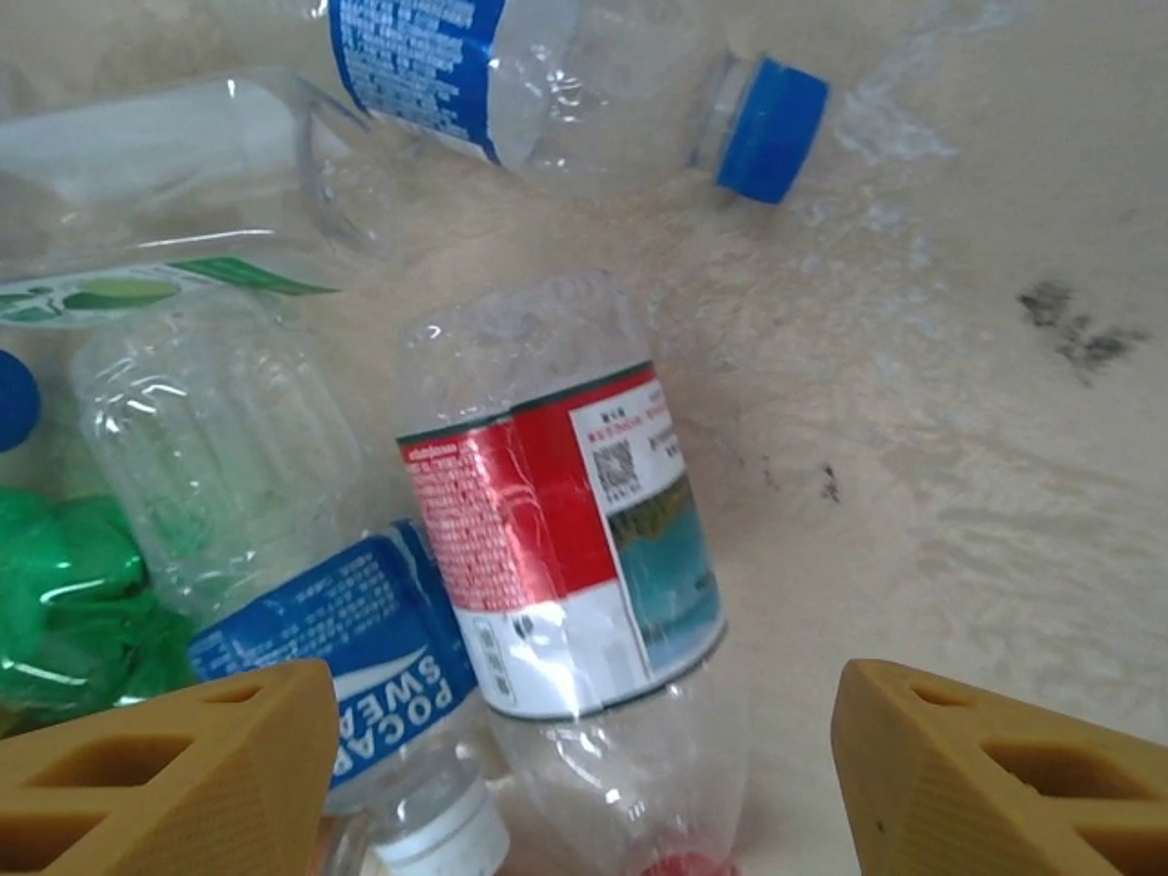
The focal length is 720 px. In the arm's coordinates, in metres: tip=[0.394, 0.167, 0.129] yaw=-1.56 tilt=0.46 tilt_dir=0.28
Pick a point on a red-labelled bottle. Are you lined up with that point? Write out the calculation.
Red-labelled bottle: pixel (557, 548)
Where the gripper would land: (619, 598)
Offset right in the picture ~ -0.012 m
Offset up in the picture ~ 0.010 m
Picture right, in the arm's axes = (cos(yaw), sin(yaw)) = (cos(-1.56), sin(-1.56)) = (0.011, -1.000)
Picture up, in the arm's axes = (-sin(yaw), cos(yaw)) = (1.000, 0.011)
Move = offset right * picture right + offset up * picture up = -0.012 * (0.011, -1.000) + 0.010 * (1.000, 0.011) = (0.010, 0.012) m
Goal = tip + move = (0.394, 0.167) + (0.010, 0.012) = (0.404, 0.179) m
Length of the move = sqrt(0.010**2 + 0.012**2) = 0.016 m
Lined up (within 0.02 m)? 0.016 < 0.02, so yes
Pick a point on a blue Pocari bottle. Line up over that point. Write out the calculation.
Blue Pocari bottle: pixel (347, 667)
Where the gripper would land: (619, 598)
Offset right in the picture ~ -0.062 m
Offset up in the picture ~ -0.019 m
Picture right, in the arm's axes = (cos(yaw), sin(yaw)) = (cos(-1.56), sin(-1.56)) = (0.011, -1.000)
Picture up, in the arm's axes = (-sin(yaw), cos(yaw)) = (1.000, 0.011)
Move = offset right * picture right + offset up * picture up = -0.062 * (0.011, -1.000) + (-0.019) * (1.000, 0.011) = (-0.020, 0.062) m
Goal = tip + move = (0.394, 0.167) + (-0.020, 0.062) = (0.374, 0.229) m
Length of the move = sqrt((-0.020)**2 + 0.062**2) = 0.065 m
Lined up before moving (within 0.02 m)? 0.065 >= 0.02, so no
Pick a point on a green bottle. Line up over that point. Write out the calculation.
Green bottle: pixel (55, 603)
Where the gripper would land: (619, 598)
Offset right in the picture ~ -0.144 m
Offset up in the picture ~ -0.010 m
Picture right, in the arm's axes = (cos(yaw), sin(yaw)) = (cos(-1.56), sin(-1.56)) = (0.011, -1.000)
Picture up, in the arm's axes = (-sin(yaw), cos(yaw)) = (1.000, 0.011)
Move = offset right * picture right + offset up * picture up = -0.144 * (0.011, -1.000) + (-0.010) * (1.000, 0.011) = (-0.012, 0.144) m
Goal = tip + move = (0.394, 0.167) + (-0.012, 0.144) = (0.382, 0.311) m
Length of the move = sqrt((-0.012)**2 + 0.144**2) = 0.144 m
Lined up before moving (within 0.02 m)? 0.144 >= 0.02, so no
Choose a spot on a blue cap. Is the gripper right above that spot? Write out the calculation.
Blue cap: pixel (774, 132)
Where the gripper would land: (619, 598)
Offset right in the picture ~ 0.033 m
Offset up in the picture ~ 0.101 m
Picture right, in the arm's axes = (cos(yaw), sin(yaw)) = (cos(-1.56), sin(-1.56)) = (0.011, -1.000)
Picture up, in the arm's axes = (-sin(yaw), cos(yaw)) = (1.000, 0.011)
Move = offset right * picture right + offset up * picture up = 0.033 * (0.011, -1.000) + 0.101 * (1.000, 0.011) = (0.101, -0.032) m
Goal = tip + move = (0.394, 0.167) + (0.101, -0.032) = (0.495, 0.135) m
Length of the move = sqrt(0.101**2 + (-0.032)**2) = 0.106 m
Lined up (within 0.02 m)? 0.106 >= 0.02, so no
